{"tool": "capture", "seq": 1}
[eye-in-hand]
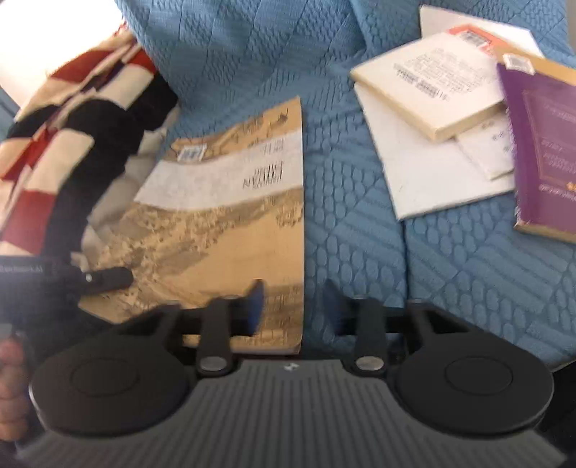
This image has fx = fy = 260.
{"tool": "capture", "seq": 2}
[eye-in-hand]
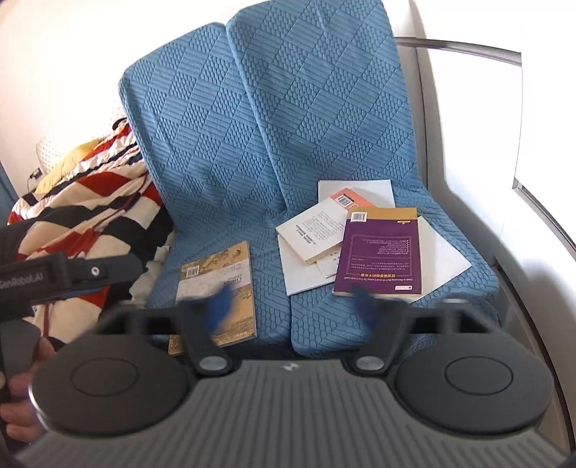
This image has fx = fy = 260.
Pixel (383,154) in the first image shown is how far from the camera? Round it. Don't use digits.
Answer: twenty-one centimetres
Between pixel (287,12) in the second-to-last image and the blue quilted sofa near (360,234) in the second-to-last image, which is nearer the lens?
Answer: the blue quilted sofa near (360,234) in the second-to-last image
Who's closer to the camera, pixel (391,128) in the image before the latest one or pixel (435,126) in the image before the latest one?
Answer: pixel (435,126) in the image before the latest one
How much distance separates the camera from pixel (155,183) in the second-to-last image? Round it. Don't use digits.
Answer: thirty-four centimetres
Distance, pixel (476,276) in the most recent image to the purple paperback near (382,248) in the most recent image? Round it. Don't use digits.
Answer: nineteen centimetres
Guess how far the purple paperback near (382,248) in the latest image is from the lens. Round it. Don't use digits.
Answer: forty-eight centimetres
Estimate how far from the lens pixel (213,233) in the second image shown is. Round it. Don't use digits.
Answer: seventy-one centimetres
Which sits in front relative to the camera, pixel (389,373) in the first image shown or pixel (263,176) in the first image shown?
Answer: pixel (389,373) in the first image shown
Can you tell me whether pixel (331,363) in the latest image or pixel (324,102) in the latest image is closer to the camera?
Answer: pixel (331,363) in the latest image
